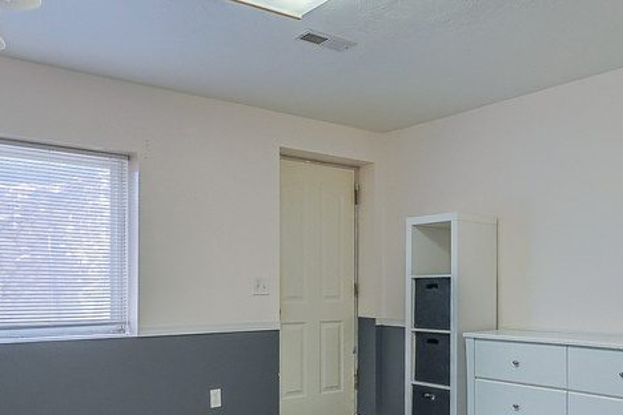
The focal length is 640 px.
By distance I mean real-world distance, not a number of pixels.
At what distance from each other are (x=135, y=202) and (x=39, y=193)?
54 cm

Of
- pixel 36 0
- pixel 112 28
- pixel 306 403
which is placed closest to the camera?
pixel 36 0

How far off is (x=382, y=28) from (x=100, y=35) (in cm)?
139

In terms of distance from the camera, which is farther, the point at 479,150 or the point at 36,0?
the point at 479,150

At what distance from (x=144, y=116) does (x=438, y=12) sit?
79.3 inches

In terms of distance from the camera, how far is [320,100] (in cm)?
447

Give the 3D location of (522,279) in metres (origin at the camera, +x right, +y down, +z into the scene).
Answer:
(1.40, 0.49, 4.15)

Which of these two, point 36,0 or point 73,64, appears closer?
point 36,0

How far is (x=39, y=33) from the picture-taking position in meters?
3.40

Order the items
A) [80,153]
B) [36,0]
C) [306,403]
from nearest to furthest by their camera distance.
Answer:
[36,0], [80,153], [306,403]

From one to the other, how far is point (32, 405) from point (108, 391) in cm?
43

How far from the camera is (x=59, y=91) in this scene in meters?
3.90

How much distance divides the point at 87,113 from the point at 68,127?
5.6 inches

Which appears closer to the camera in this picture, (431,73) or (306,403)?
(431,73)

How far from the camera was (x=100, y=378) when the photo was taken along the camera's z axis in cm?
379

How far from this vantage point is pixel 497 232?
435cm

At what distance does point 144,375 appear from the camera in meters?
3.95

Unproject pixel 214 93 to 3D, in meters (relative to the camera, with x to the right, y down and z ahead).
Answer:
(-0.62, -0.71, 4.38)

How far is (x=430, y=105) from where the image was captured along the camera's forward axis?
454 cm

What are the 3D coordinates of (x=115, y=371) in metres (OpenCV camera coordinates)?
(-1.18, 1.01, 3.85)

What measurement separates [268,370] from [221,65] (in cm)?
207

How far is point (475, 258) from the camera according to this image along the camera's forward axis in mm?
4160

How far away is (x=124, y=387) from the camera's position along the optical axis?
12.7 feet
